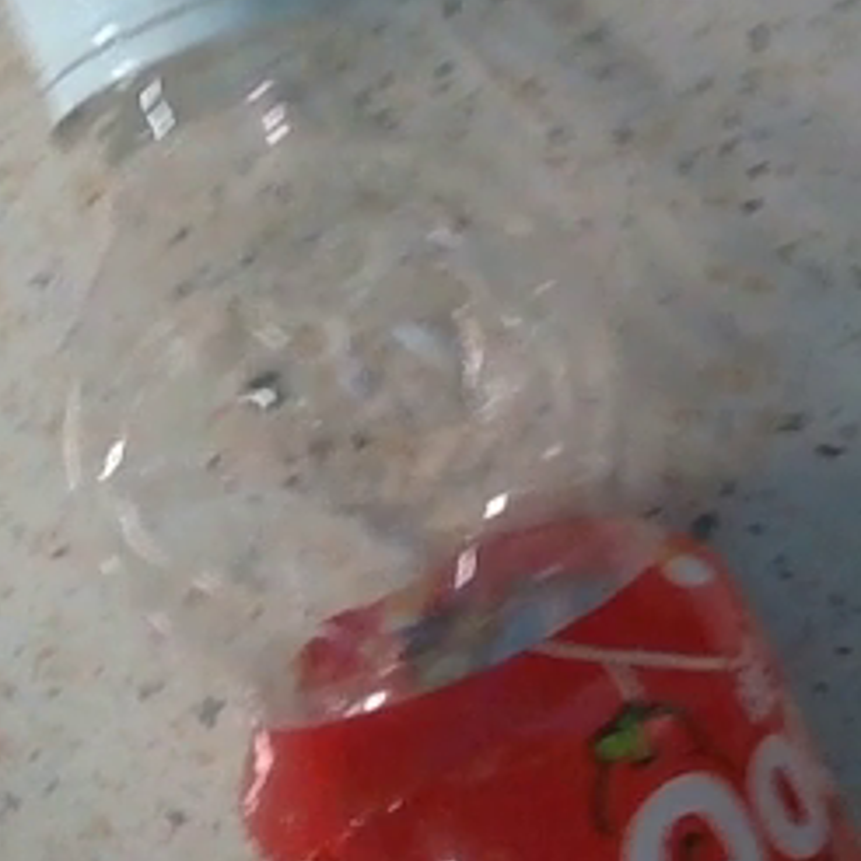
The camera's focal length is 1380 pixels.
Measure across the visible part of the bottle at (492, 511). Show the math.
Real size ≈ 6.8 cm
Endpoints: (184, 635), (665, 443)
Size in the image = sqrt((665 - 184)^2 + (635 - 443)^2) = 518 px
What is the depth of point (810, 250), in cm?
19.0
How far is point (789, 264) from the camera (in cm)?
18.9
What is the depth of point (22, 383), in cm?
17.4
